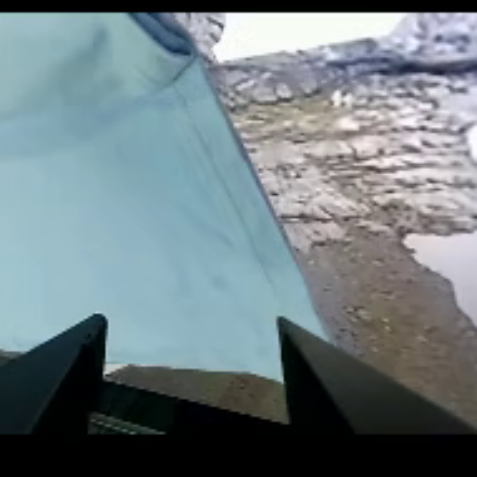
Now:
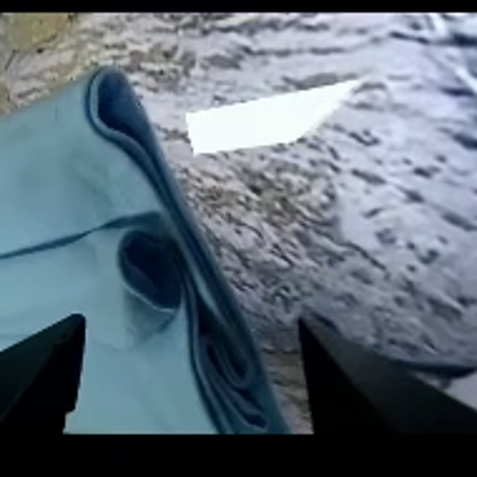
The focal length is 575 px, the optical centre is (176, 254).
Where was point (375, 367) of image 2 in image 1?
on the gripper
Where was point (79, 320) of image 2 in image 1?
on the gripper
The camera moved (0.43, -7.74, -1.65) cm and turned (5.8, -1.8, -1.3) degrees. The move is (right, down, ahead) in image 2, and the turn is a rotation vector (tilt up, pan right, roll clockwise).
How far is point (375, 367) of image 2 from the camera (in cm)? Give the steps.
Same point in image 1: it moves with the camera, so can't triangulate
Depth by eye: about 13.1 cm
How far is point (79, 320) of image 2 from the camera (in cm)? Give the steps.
Same point in image 1: it moves with the camera, so can't triangulate
Depth by eye: about 16.3 cm
